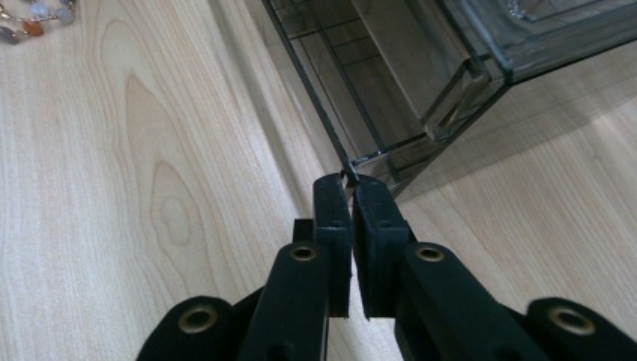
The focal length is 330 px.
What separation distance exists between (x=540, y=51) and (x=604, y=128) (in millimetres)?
165

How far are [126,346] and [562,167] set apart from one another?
22.7 cm

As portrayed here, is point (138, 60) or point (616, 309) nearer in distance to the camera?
point (616, 309)

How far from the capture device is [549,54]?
6.3 cm

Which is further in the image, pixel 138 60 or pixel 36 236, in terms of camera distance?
pixel 138 60

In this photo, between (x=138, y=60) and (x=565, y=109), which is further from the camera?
(x=138, y=60)

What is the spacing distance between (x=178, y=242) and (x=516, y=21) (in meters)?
0.15

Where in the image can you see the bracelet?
[35, 18]

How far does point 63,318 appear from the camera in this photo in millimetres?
141

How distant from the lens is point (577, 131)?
0.586 feet

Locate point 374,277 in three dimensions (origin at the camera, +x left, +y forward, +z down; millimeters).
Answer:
(-13, 75, 22)

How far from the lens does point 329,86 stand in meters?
0.18

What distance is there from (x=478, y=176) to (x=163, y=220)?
15.9cm

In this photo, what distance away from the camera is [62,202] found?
0.515 feet

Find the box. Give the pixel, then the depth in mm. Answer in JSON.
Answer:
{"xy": [419, 68], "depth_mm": 82}

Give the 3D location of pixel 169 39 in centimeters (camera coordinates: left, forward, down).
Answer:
(8.7, 18.9, -8.2)

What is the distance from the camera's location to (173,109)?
0.17m

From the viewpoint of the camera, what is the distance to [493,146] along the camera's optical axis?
0.403 ft

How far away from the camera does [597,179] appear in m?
0.17
